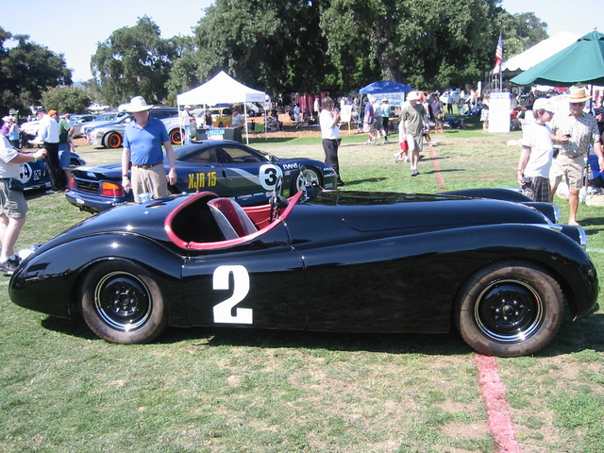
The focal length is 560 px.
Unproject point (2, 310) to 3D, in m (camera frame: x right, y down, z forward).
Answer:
(-2.67, 0.74, 4.98)

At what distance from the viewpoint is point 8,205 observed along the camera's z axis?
5.90 meters

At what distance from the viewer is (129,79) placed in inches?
2247

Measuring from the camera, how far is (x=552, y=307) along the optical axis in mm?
3664

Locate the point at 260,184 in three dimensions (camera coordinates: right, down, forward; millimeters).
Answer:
(-693, -693, 9203)

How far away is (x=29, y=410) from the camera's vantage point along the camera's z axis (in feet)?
10.8

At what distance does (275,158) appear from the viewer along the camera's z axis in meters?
9.70

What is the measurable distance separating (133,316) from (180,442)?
1.55 meters

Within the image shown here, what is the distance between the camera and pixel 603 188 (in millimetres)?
9164

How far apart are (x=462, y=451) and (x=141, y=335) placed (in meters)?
2.48

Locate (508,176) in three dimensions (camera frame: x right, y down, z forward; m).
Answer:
(4.36, -1.05, 11.79)

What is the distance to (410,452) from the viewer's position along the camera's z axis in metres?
2.74

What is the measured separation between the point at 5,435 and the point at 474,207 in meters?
3.35

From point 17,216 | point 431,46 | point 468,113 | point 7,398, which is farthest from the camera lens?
point 468,113

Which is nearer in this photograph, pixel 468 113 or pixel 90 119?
pixel 90 119

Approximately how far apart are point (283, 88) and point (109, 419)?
3621 cm

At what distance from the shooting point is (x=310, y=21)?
3475 centimetres

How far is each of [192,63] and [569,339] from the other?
39.9 meters

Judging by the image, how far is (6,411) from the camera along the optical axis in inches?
129

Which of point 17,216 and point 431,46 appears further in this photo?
point 431,46

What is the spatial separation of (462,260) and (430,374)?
0.77m

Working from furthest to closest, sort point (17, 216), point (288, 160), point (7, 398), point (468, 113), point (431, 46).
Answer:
point (468, 113), point (431, 46), point (288, 160), point (17, 216), point (7, 398)

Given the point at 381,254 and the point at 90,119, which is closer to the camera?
the point at 381,254
